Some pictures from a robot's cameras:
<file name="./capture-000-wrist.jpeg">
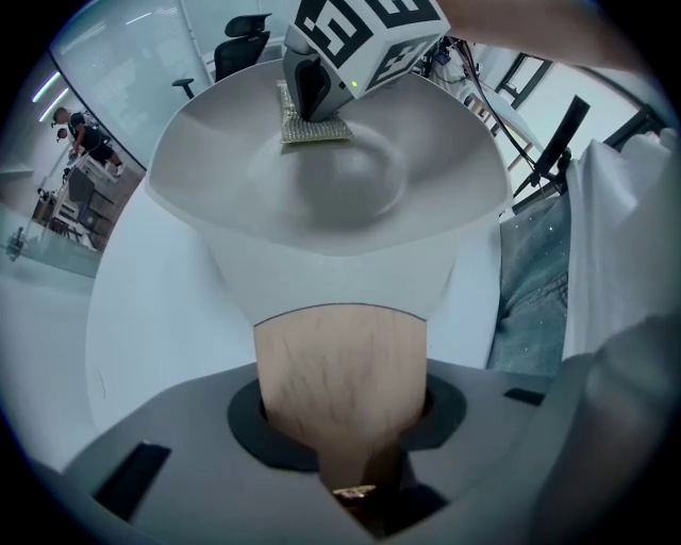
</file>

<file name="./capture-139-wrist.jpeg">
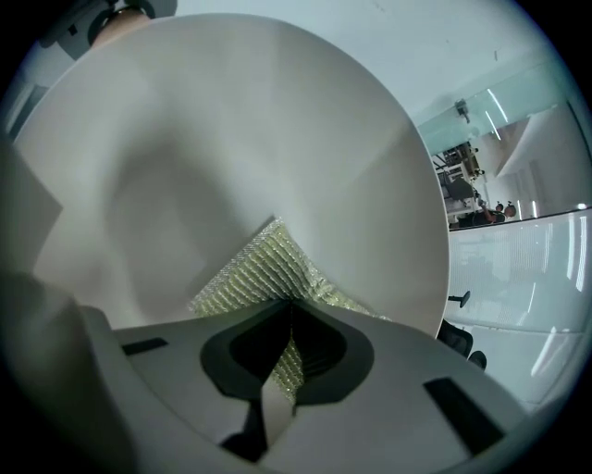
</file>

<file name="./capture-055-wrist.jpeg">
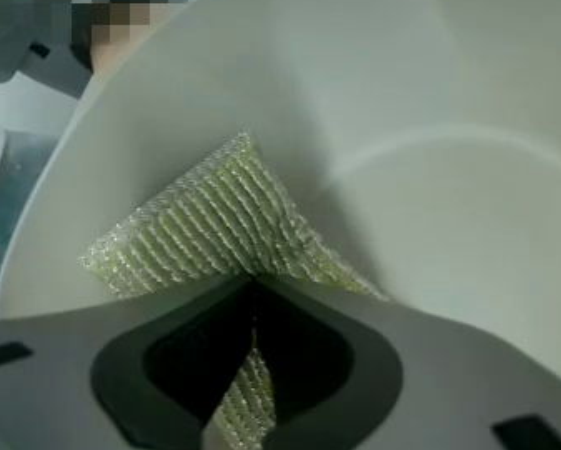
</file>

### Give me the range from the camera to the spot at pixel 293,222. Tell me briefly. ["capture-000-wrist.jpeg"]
14.8cm from the camera.

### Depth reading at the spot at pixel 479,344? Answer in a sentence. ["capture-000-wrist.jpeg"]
It's about 15.1cm away.

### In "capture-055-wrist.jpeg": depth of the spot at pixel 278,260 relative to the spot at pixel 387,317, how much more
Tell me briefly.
5.0cm farther.

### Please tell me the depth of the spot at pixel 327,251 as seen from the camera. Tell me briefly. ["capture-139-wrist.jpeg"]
Around 10.2cm.

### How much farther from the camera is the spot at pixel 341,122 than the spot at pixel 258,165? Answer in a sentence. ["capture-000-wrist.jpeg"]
The spot at pixel 341,122 is farther by 3.1cm.

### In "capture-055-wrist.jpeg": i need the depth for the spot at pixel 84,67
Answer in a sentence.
It's about 8.3cm away.

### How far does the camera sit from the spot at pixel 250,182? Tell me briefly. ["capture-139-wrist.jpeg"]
Somewhere near 9.5cm.

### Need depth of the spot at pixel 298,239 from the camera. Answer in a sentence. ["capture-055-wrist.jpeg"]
It's roughly 12.6cm from the lens.

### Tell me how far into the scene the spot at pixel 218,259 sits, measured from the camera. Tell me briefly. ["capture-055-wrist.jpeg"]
12.3cm or so.

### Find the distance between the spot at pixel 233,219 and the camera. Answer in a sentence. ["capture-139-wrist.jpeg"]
It's about 9.4cm away.

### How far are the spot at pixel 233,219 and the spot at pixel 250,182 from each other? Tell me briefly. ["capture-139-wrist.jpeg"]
Best guess: 2.9cm.

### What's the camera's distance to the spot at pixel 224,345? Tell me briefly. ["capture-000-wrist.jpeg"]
About 12.7cm from the camera.

